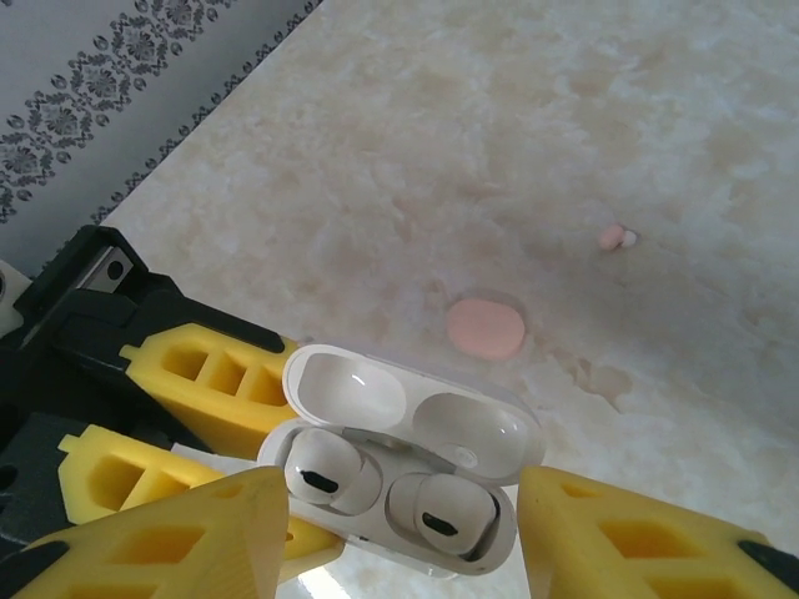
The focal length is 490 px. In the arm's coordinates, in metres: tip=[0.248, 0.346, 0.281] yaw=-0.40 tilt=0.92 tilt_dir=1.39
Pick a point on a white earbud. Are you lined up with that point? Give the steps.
White earbud: pixel (328, 473)
Going straight down, the gripper lands at: (416, 493)
Gap right in the picture: about -0.017 m
Gap up in the picture: about 0.004 m
Picture right, in the arm's axes = (cos(yaw), sin(yaw)) = (cos(-0.40), sin(-0.40)) = (0.921, -0.389)
Picture up, in the arm's axes = (-sin(yaw), cos(yaw)) = (0.389, 0.921)
Move = gap right * picture right + gap up * picture up = -0.017 * (0.921, -0.389) + 0.004 * (0.389, 0.921) = (-0.014, 0.010) m
New position = tip + move = (0.248, 0.346) + (-0.014, 0.010) = (0.234, 0.356) m
Length of the move = sqrt((-0.014)^2 + 0.010^2) = 0.017 m
Lined up (within 0.02 m)? 0.017 < 0.02, so yes
